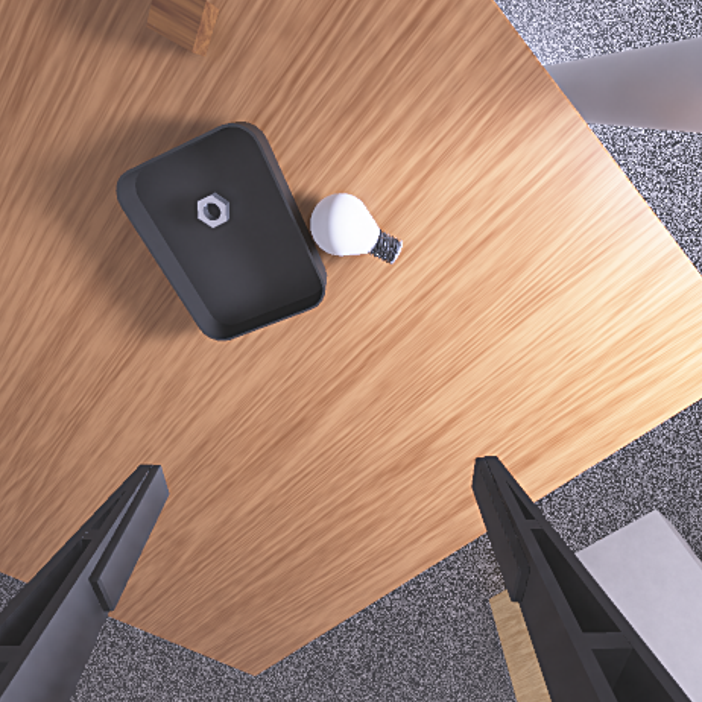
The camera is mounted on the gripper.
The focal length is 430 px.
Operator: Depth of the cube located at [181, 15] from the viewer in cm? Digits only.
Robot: 31.1
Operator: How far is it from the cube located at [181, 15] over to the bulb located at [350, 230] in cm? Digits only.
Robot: 19.4
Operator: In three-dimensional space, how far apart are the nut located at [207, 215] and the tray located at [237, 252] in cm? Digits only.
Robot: 4.5
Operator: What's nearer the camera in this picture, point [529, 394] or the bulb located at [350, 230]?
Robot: bulb located at [350, 230]
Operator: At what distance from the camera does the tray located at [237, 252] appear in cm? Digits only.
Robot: 43.2
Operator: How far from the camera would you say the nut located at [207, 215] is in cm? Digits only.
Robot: 40.6
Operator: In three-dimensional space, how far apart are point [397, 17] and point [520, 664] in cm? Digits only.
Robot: 251.0
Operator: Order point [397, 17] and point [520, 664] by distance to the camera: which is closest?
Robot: point [397, 17]
